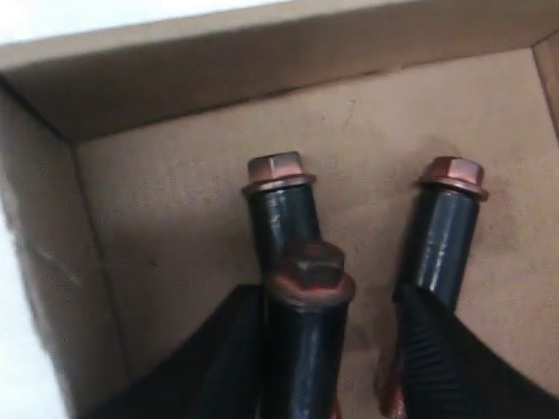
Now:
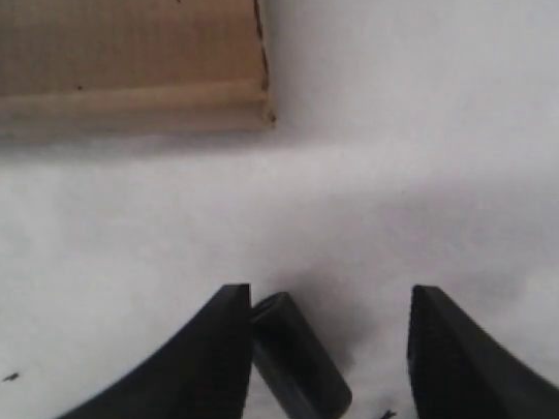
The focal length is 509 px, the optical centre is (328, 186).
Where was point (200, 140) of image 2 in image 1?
out of view
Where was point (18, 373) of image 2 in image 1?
out of view
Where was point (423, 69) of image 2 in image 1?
out of view
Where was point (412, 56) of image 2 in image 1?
out of view
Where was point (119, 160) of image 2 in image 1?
out of view
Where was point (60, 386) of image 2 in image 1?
out of view
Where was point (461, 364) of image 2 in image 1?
on the gripper
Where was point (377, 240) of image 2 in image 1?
out of view
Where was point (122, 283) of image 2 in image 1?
out of view
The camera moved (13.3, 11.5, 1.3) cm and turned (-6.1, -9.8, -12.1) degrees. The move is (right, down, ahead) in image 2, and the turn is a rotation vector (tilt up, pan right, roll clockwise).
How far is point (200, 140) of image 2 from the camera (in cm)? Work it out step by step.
Match in image 1: out of view, so can't triangulate
Depth ≈ 14.7 cm
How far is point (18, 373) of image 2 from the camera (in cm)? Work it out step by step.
Match in image 1: out of view, so can't triangulate
Depth ≈ 14.1 cm
